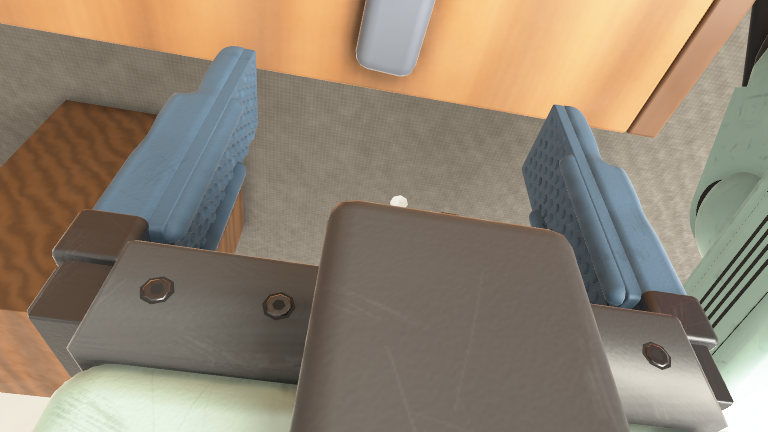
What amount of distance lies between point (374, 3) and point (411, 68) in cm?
2.9

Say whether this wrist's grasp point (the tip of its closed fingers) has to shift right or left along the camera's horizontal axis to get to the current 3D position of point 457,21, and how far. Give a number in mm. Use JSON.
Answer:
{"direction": "right", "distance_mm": 23}

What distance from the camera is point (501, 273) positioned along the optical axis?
0.052m

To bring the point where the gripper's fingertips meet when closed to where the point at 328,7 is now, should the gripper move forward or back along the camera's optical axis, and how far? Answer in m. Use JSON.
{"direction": "forward", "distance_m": 0.024}

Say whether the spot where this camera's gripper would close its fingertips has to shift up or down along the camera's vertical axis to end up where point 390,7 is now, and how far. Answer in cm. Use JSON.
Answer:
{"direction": "up", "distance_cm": 4.1}

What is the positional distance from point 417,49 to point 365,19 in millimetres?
23

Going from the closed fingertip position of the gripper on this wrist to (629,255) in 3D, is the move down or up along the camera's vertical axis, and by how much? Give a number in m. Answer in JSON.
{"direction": "down", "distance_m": 0.043}

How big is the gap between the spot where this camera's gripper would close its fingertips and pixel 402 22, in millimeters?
40

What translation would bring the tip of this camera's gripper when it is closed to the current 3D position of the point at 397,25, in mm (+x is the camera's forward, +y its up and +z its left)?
(16, 36, 1)

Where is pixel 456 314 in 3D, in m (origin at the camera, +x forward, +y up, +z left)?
(0.047, -0.010, -0.007)

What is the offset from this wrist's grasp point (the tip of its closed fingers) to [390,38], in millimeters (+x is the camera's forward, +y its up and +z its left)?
(20, 33, 3)

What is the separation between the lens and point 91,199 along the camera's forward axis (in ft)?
2.927

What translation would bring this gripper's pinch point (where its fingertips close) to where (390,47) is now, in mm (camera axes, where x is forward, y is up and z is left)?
(22, 31, 3)

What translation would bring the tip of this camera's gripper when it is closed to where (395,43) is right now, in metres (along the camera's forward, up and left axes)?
(0.021, 0.032, 0.001)

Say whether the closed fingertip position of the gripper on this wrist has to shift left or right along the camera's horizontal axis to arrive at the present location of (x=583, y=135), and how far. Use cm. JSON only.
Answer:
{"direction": "right", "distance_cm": 5.4}

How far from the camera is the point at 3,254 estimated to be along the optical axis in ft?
2.559

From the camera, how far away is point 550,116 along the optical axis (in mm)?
149

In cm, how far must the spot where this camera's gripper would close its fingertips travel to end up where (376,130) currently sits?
97.1

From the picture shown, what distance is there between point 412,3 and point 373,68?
0.030 meters

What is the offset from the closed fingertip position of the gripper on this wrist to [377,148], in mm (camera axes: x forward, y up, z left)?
(994, 134, 22)
